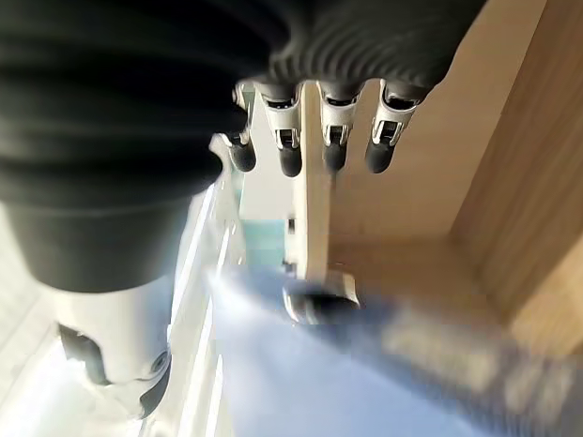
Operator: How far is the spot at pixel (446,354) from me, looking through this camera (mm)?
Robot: Depth: 132 mm.
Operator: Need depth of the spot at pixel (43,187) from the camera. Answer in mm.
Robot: That's 65 mm.
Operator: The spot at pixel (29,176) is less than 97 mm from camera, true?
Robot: yes
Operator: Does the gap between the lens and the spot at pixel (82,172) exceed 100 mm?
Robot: no
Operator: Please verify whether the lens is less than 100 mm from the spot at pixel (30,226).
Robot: yes
